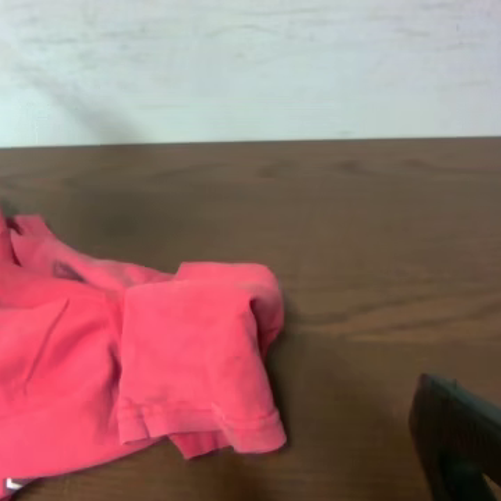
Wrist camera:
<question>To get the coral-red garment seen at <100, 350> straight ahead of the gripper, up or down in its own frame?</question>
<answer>Down.</answer>
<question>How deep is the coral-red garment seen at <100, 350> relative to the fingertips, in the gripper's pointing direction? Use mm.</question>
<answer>~152 millimetres.</answer>
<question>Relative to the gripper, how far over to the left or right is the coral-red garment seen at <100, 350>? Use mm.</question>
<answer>Left: 52 millimetres.</answer>
